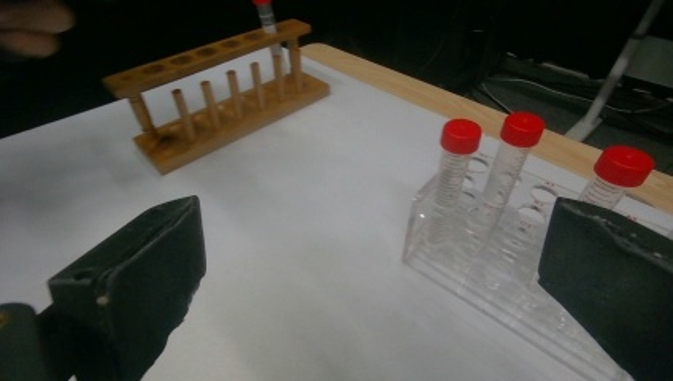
Input: Does the wooden rack fit in 5 centimeters of space side to side? Answer yes or no.
Output: no
Input: How much length does the wooden rack have? No need to be exact.
Output: 19 centimeters
